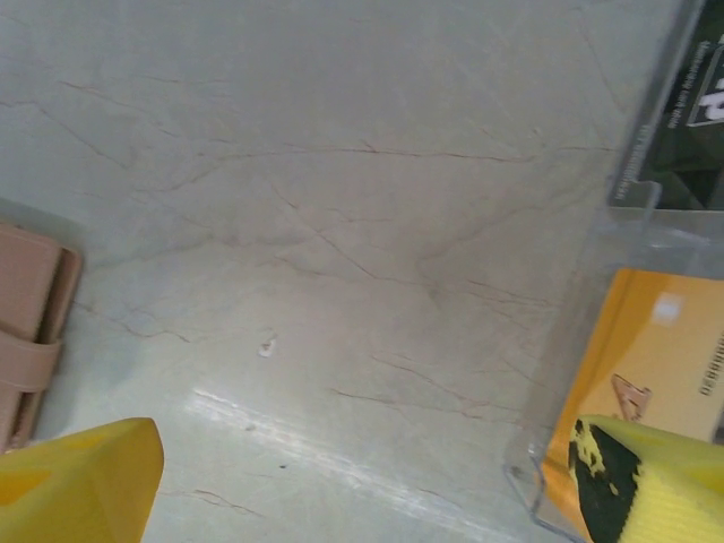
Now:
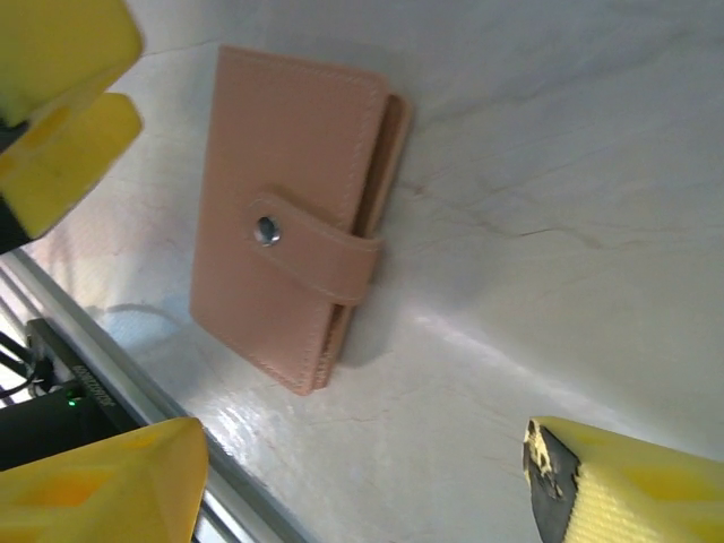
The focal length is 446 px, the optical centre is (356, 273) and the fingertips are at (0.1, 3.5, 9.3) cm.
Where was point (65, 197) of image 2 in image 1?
out of view
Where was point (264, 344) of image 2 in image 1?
out of view
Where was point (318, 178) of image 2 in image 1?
[8, 304]
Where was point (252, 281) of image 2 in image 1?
out of view
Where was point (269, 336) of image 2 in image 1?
out of view
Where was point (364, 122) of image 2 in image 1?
[42, 269]
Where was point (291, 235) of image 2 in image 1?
out of view
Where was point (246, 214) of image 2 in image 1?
out of view
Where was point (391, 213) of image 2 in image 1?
[71, 324]
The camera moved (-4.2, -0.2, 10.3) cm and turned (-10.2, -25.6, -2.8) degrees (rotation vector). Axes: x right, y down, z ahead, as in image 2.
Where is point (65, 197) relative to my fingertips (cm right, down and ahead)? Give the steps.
Same point in image 1: out of view, so can't triangulate
Depth by eye ≈ 17.0 cm
Right of the camera ≈ -11.3 cm
Down from the camera ≈ -2.9 cm
From the fingertips = (right, down, depth) - fingertips = (-11.3, -2.9, 17.0) - (0.1, 3.5, 9.3) = (-11.4, -6.4, 7.7) cm
Between the fingers? no
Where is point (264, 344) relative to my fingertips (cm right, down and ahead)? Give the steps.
Same point in image 1: out of view, so can't triangulate
Depth by eye ≈ 15.9 cm
Right of the camera = (x - centre x) × depth / focal length = (264 - 356) × 15.9 / 446 = -3.3 cm
Down from the camera = (y - centre y) × depth / focal length = (344 - 273) × 15.9 / 446 = 2.5 cm
From the fingertips = (right, down, depth) - fingertips = (-3.3, 2.5, 15.9) - (0.1, 3.5, 9.3) = (-3.4, -1.0, 6.6) cm
Between the fingers? no
